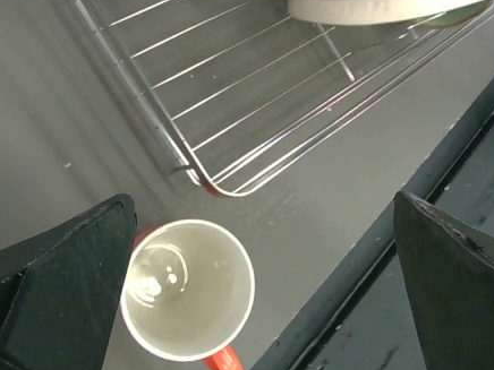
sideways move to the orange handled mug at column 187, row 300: left by 6 cm
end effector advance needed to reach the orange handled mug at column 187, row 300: 5 cm
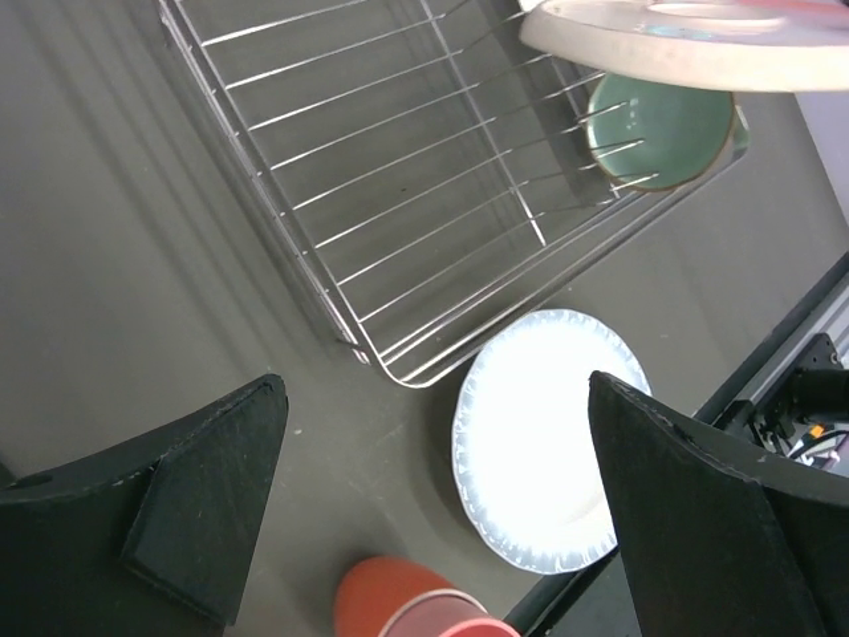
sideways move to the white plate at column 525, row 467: right by 8 cm
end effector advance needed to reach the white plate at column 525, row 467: 10 cm
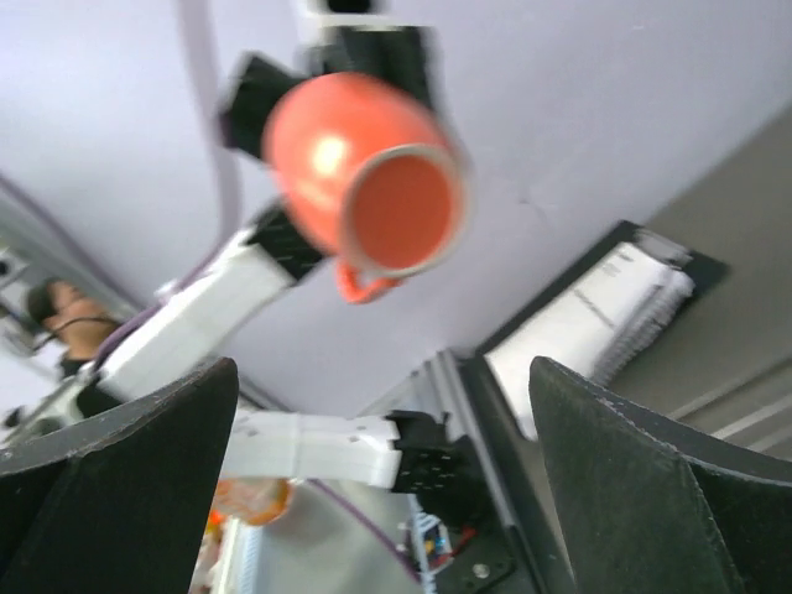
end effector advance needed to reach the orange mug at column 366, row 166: 7 cm
